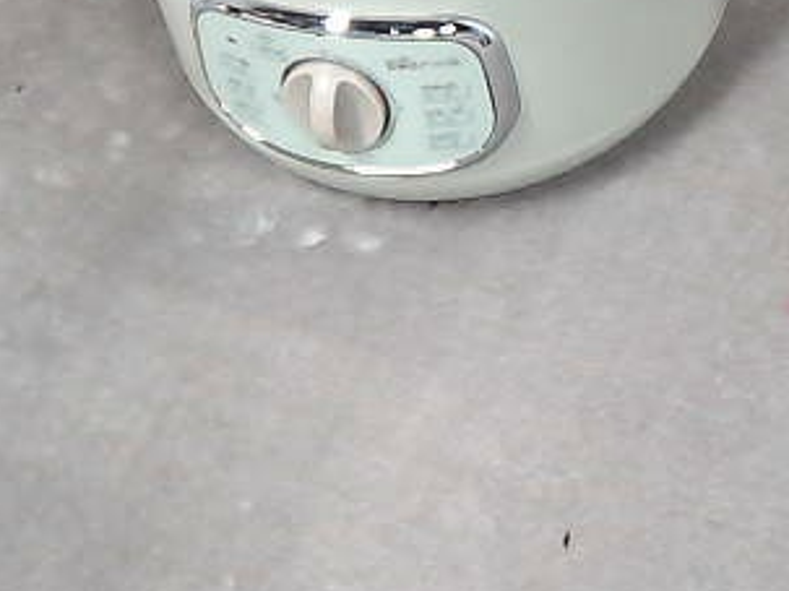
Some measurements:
- Set the gripper width for the knob located at 337,105: how wide is it? Roughly is fine. Tell me briefly.
- In reality, the knob located at 337,105 is 4 cm wide.
